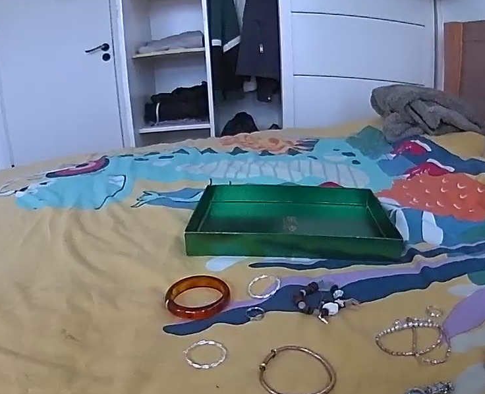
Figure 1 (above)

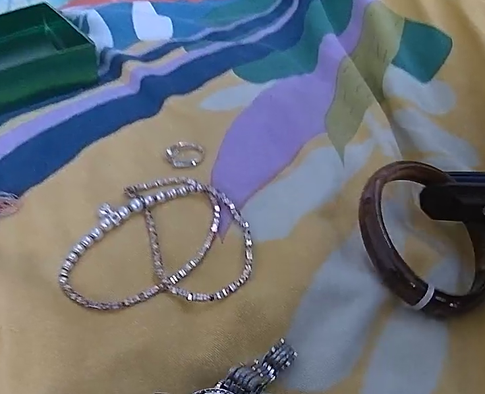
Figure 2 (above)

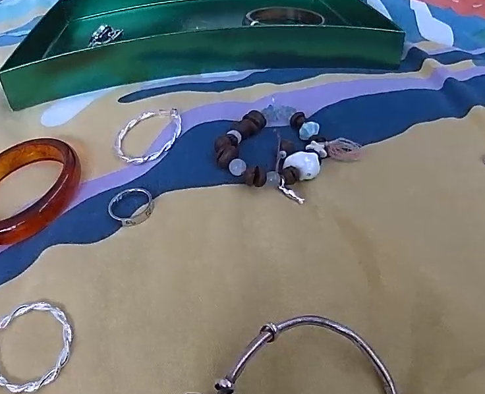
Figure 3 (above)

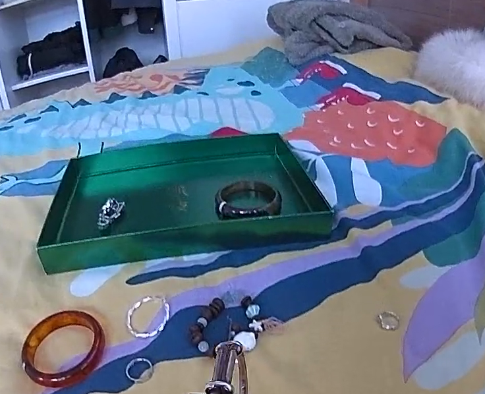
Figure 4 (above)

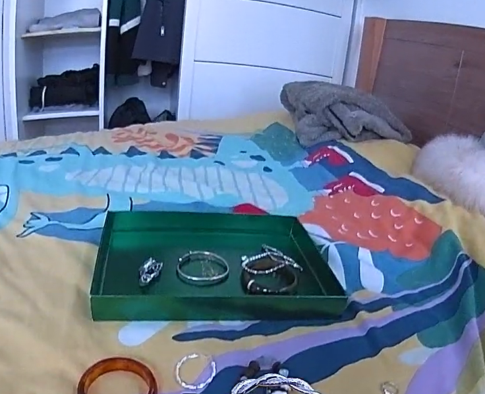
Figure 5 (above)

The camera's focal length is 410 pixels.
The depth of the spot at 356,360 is 40.5 centimeters.
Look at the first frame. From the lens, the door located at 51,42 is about 223.9 centimeters away.
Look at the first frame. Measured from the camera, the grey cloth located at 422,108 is 102.9 centimeters away.
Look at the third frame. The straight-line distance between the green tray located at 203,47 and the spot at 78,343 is 21.2 centimeters.
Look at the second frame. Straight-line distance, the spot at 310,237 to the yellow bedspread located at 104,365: 10.0 centimeters.
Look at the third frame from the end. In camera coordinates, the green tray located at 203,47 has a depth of 27.2 centimeters.
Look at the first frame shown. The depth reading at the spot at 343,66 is 175.9 centimeters.
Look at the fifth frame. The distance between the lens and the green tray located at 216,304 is 43.3 centimeters.
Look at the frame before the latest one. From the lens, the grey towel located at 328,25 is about 89.1 centimeters away.
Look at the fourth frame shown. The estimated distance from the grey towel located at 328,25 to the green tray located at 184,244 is 72.8 centimeters.
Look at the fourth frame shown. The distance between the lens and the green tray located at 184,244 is 39.0 centimeters.
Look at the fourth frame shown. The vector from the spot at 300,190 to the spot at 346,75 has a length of 41.0 centimeters.
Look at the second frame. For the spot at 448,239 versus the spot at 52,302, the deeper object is the spot at 448,239.
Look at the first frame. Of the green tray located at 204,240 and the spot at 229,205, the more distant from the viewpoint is the spot at 229,205.
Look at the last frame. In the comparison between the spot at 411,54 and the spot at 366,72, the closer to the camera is the spot at 411,54.
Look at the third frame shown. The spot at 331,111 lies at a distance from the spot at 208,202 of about 10.6 centimeters.
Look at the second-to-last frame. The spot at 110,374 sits 27.4 centimeters from the camera.
